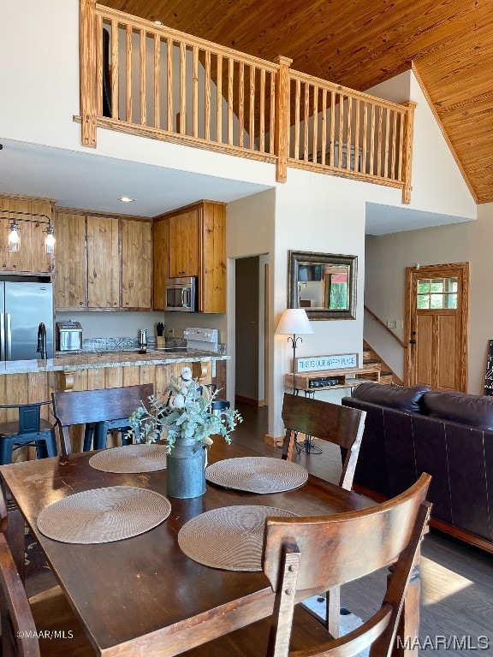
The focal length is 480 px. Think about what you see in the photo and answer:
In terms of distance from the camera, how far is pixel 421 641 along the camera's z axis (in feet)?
6.60

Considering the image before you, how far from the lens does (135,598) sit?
1.04 metres

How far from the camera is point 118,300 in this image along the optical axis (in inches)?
253

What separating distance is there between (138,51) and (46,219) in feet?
8.28

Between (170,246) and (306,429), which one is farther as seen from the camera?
(170,246)

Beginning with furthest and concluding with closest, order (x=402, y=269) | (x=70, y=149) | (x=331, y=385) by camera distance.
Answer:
(x=402, y=269) → (x=331, y=385) → (x=70, y=149)

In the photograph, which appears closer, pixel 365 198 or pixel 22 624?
pixel 22 624

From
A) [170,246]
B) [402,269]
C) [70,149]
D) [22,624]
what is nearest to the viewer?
[22,624]

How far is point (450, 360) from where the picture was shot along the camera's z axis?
6.81 metres

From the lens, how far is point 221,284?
19.0 feet

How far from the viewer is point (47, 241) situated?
4348 mm

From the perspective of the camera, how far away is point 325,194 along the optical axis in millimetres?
5254

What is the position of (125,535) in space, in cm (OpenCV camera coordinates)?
(-33, 56, 130)

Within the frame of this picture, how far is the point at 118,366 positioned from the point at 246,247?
2.26m

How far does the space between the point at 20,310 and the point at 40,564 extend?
3290 mm

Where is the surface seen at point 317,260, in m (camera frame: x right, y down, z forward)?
(0.78, -0.74, 5.25)

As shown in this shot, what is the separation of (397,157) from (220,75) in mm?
2671

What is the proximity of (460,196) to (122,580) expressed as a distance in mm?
6572

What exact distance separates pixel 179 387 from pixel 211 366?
9.69 feet

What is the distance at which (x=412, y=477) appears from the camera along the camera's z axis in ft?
9.73

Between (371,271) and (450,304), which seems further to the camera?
(371,271)

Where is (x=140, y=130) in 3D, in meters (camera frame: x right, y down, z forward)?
(-0.88, -1.64, 3.98)

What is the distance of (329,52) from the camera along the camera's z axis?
237 inches
